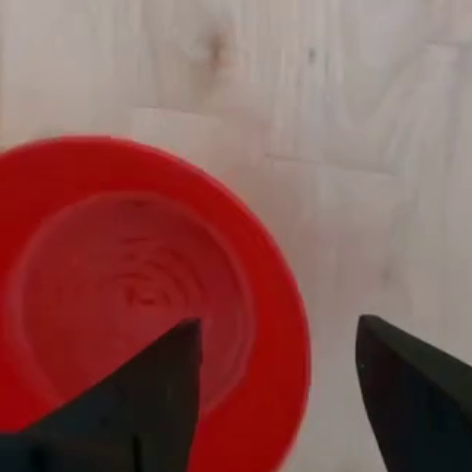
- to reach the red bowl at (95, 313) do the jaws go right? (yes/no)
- No
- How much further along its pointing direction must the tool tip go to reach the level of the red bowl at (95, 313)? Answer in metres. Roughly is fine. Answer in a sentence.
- The fingertips would come level with the red bowl at (95, 313) after a forward move of 0.06 m.
